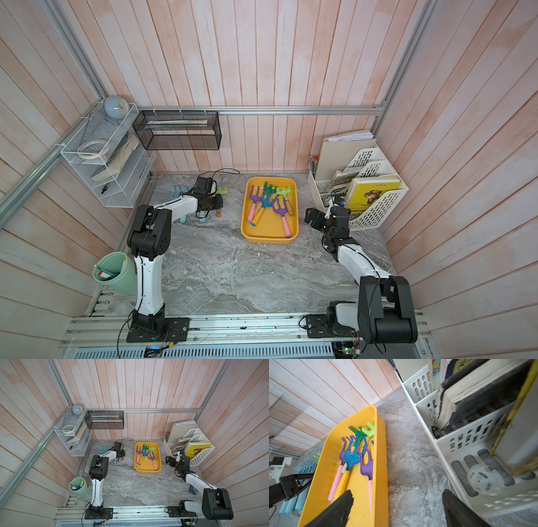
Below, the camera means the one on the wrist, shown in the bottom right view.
<question>How far does the hand have to reach forward to get level with the white file rack at pixel (472,440) in cm? Leave out the unit.</question>
<answer>7.9</answer>
<question>Check: the white file rack at pixel (472,440) lies to the left of the end effector? Return a boolean.</question>
<answer>false</answer>
<question>Q: Based on the wrist camera image, which vertical direction must the end effector shift to point directly at the white file rack at pixel (472,440)?</question>
<answer>up</answer>
